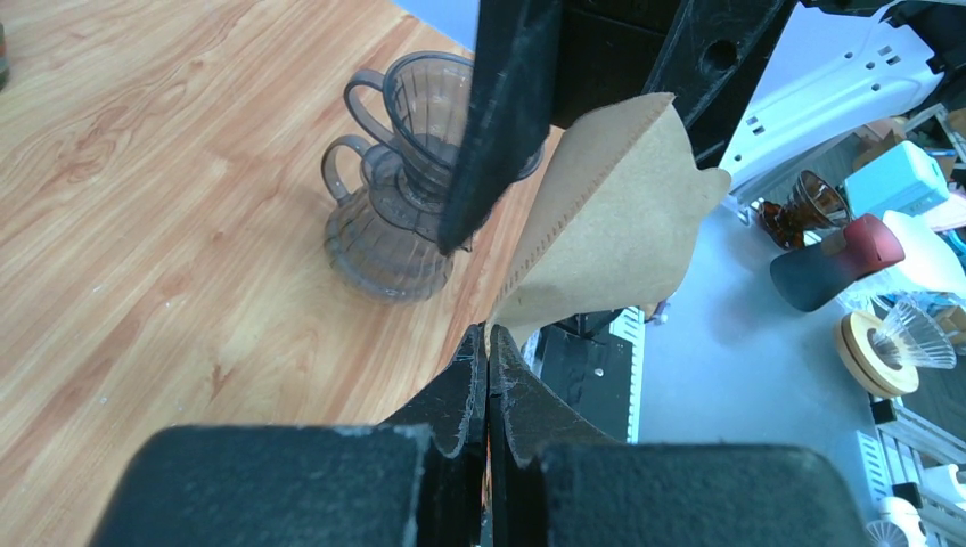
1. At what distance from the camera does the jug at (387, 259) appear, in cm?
36.3 centimetres
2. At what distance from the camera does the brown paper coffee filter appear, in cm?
13.1 centimetres
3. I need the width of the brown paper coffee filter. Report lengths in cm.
4.8 centimetres
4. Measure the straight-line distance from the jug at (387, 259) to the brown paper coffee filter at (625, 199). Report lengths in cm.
25.8 centimetres
